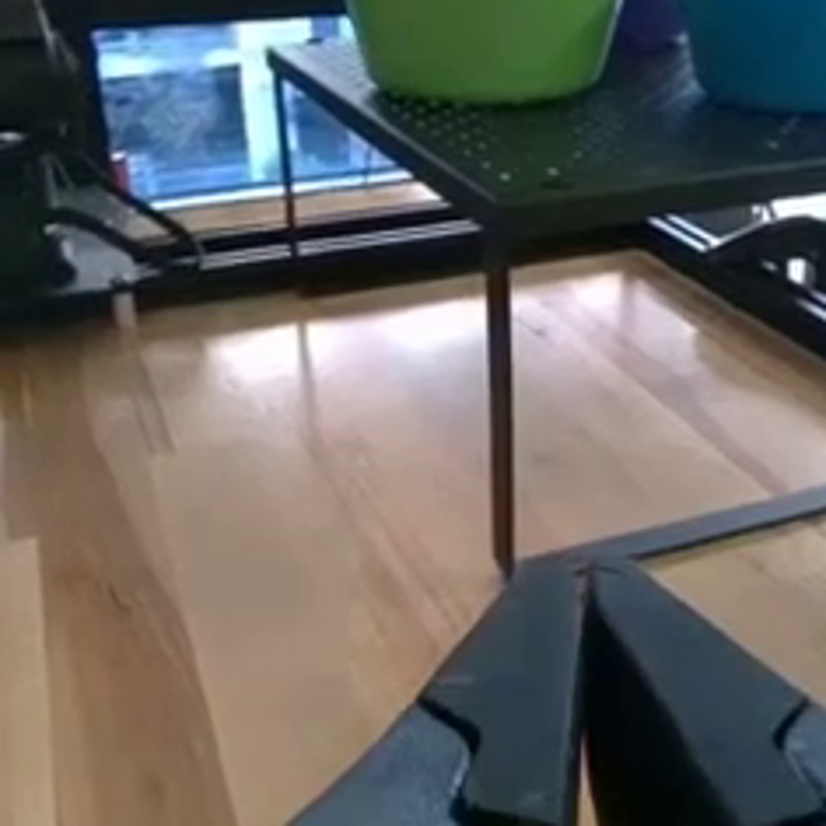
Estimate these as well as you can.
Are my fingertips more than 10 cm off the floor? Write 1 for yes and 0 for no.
1

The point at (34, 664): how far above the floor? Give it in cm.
0.0 cm

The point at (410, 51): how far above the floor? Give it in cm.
15.8 cm

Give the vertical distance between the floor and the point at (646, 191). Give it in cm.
13.5 cm

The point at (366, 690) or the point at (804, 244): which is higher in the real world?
the point at (804, 244)

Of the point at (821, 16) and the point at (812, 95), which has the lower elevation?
the point at (812, 95)

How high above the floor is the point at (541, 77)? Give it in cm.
14.8 cm

